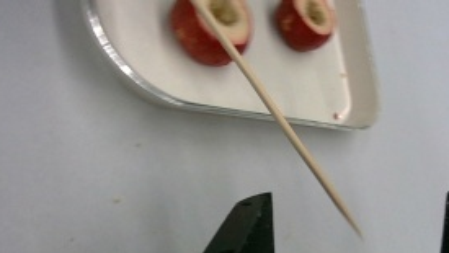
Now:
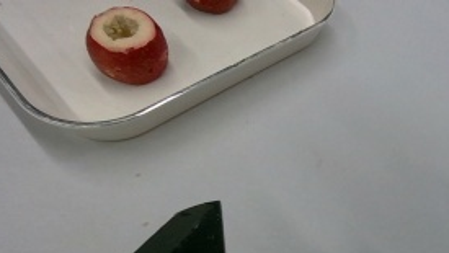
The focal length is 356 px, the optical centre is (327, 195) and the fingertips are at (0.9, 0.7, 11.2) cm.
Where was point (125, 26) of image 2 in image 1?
[221, 8]
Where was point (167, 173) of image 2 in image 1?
[164, 162]
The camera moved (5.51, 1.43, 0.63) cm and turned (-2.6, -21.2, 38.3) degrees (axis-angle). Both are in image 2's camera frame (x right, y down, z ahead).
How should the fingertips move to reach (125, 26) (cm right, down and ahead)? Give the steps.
In image 1: (221, 8)
Lens distortion: small
Without the rotation = (221, 8) rotated by (2.6, 21.2, -38.3) degrees = (255, 65)
Shift in x = 255 - 125 = 130 px
Pixels from centre = 255 - 327 = -72 px
Depth = (focal length · move right - pixels from centre · move ahead) / shift = (356 · 5.51 - (-72) · 0.63) / 130 = (1961.56 - (-45.36)) / 130 = 2006.92 / 130 = 15.4 cm
Right of the camera = (x - centre x) · depth / focal length = (125 - 327) · 15.4 / 356 = -8.7 cm
Down from the camera = (y - centre y) · depth / focal length = (26 - 195) · 15.4 / 356 = -7.3 cm
From the fingertips = (right, down, depth) - fingertips = (-8.7, -7.3, 15.4) - (0.9, 0.7, 11.2) = (-9.6, -8.0, 4.2) cm
Would closing now pinch that exact spot? no
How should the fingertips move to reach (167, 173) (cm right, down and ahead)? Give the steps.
In image 1: (164, 162)
Lens distortion: small
Without the rotation = (164, 162) rotated by (2.6, 21.2, -38.3) degrees = (305, 208)
Shift in x = 305 - 167 = 138 px
Pixels from centre = 305 - 327 = -22 px
Depth = (focal length · move right - pixels from centre · move ahead) / shift = (356 · 5.51 - (-22) · 0.63) / 138 = (1961.56 - (-13.86)) / 138 = 1975.42 / 138 = 14.3 cm
Right of the camera = (x - centre x) · depth / focal length = (167 - 327) · 14.3 / 356 = -6.4 cm
Down from the camera = (y - centre y) · depth / focal length = (173 - 195) · 14.3 / 356 = -0.9 cm
From the fingertips = (right, down, depth) - fingertips = (-6.4, -0.9, 14.3) - (0.9, 0.7, 11.2) = (-7.3, -1.6, 3.1) cm
Would closing now pinch that exact spot? no
